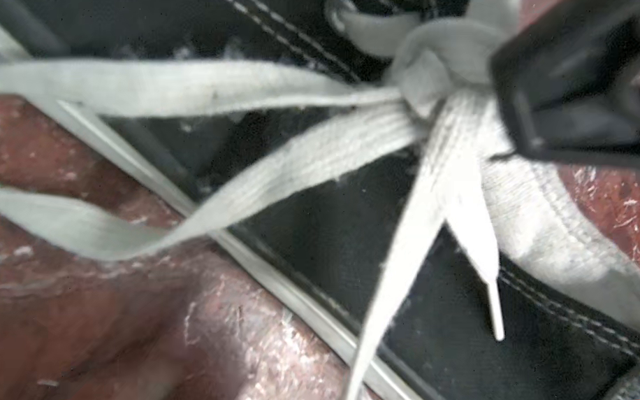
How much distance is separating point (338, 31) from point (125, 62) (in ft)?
0.140

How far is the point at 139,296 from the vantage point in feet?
0.359

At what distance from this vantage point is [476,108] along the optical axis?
2.97 inches

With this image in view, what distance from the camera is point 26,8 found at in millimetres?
76

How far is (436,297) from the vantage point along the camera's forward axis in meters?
0.111

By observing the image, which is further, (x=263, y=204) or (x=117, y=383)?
(x=117, y=383)

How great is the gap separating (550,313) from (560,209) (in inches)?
0.96

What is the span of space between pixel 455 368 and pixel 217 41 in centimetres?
8.9

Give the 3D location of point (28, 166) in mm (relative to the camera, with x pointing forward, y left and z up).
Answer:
(99, 60, 6)

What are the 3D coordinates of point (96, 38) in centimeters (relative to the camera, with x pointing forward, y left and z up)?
(8.1, 3.8, 2.6)

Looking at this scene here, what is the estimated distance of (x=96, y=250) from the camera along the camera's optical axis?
98 millimetres

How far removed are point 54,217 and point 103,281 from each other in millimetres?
17

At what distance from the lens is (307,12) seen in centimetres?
9.7

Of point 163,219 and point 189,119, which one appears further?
point 163,219

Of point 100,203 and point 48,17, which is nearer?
point 48,17

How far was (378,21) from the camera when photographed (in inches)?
3.46

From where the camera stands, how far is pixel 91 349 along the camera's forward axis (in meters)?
0.105
